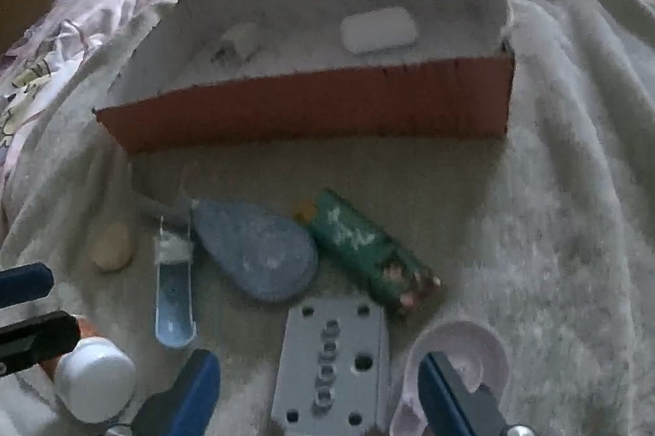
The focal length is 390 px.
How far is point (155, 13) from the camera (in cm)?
38.8
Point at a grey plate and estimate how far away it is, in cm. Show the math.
Pixel: (333, 380)
Opposite edges: (279, 366), (390, 371)
Size in pixels = sqrt((390 - 279)^2 + (371 - 366)^2) = 111 px
Real size ≈ 4.4 cm
Distance = focal length * real size / size in pixels = 390 * 4.4 / 111 = 15.5 cm
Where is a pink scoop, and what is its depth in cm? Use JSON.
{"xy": [488, 355], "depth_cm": 13.7}
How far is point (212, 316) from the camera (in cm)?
18.4
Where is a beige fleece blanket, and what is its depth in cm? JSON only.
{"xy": [588, 268], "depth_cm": 13.5}
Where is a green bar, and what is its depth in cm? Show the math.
Pixel: (374, 262)
Opposite edges: (346, 273), (385, 230)
Size in pixels = sqrt((385 - 346)^2 + (273 - 230)^2) = 58 px
Real size ≈ 2.6 cm
Distance = focal length * real size / size in pixels = 390 * 2.6 / 58 = 17.5 cm
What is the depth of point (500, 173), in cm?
18.0
